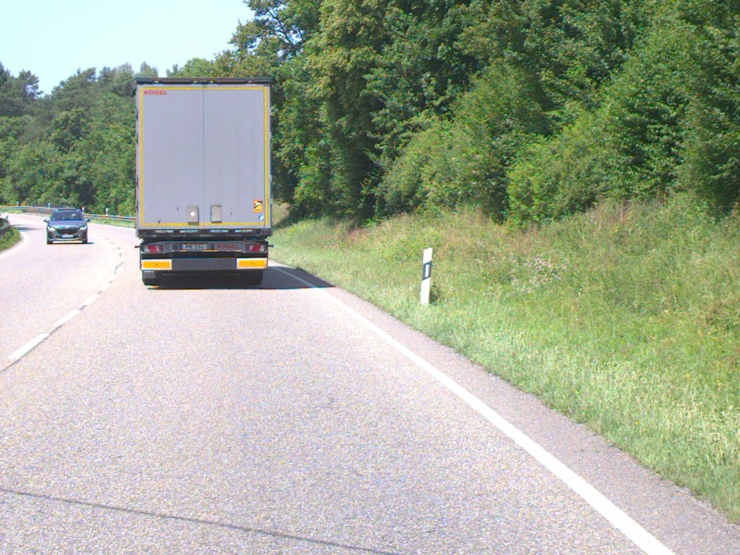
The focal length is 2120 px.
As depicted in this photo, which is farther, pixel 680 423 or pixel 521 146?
pixel 521 146

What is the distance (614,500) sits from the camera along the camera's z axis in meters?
11.1

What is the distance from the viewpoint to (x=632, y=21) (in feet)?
151

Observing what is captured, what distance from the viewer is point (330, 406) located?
54.1 feet

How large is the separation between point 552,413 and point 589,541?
6.11m

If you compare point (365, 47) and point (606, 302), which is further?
point (365, 47)

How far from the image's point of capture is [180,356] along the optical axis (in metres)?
22.0

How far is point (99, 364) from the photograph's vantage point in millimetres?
20614

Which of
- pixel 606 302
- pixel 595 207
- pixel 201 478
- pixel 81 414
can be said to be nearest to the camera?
pixel 201 478

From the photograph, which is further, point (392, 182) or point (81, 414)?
point (392, 182)

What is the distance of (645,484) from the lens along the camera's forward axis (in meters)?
12.0

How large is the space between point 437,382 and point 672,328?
23.4 feet

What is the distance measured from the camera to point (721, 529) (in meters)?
10.3

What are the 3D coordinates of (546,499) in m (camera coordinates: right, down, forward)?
(0.93, 1.16, 11.24)

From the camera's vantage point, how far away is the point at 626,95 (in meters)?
40.4

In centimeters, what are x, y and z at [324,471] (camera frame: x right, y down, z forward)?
(-27, 112, 1237)

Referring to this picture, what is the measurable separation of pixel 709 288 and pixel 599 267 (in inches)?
267

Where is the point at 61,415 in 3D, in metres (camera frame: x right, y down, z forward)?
(-2.28, 1.02, 15.63)

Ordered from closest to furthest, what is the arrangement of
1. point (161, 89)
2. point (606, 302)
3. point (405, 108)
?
point (606, 302)
point (161, 89)
point (405, 108)

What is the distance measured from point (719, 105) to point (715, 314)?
727cm

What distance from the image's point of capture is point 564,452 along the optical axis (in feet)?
44.1

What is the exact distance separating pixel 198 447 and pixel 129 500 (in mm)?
2649

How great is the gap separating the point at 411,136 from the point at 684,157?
35.3m
